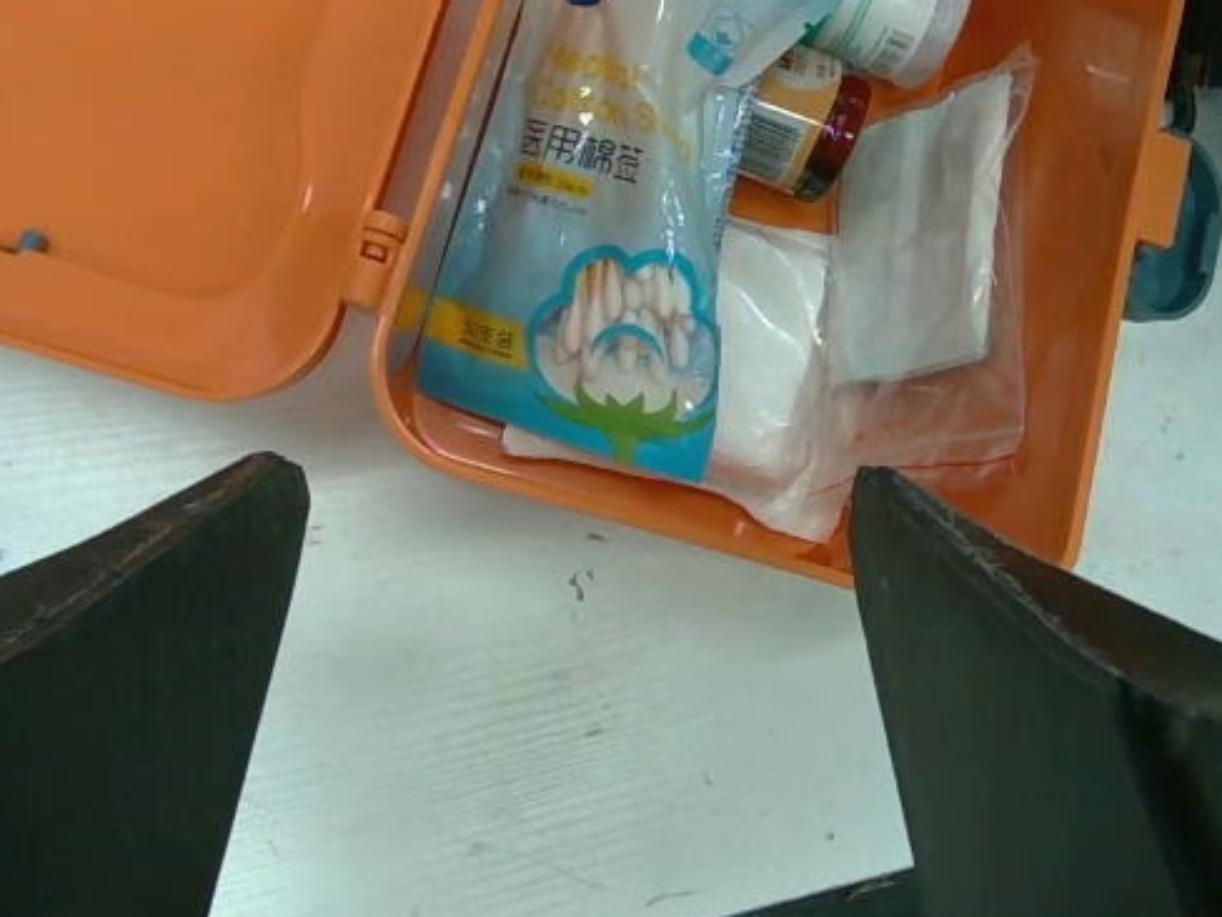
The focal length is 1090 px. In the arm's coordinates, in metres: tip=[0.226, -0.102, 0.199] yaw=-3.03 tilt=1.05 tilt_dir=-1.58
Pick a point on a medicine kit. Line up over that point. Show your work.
Medicine kit: pixel (71, 88)
Where the gripper would land: (471, 506)
Error right in the image ≈ -0.100 m
Error up in the image ≈ 0.091 m
Image right, in the arm's axes = (cos(yaw), sin(yaw)) = (cos(-3.03), sin(-3.03)) = (-0.994, -0.111)
Image up, in the arm's axes = (-sin(yaw), cos(yaw)) = (0.111, -0.994)
Move = error right * image right + error up * image up = -0.100 * (-0.994, -0.111) + 0.091 * (0.111, -0.994) = (0.110, -0.079) m
Goal = tip + move = (0.226, -0.102) + (0.110, -0.079) = (0.336, -0.181) m
Length of the move = sqrt(0.110^2 + (-0.079)^2) = 0.135 m
Lined up before the move (within 0.02 m)? 0.135 >= 0.02, so no
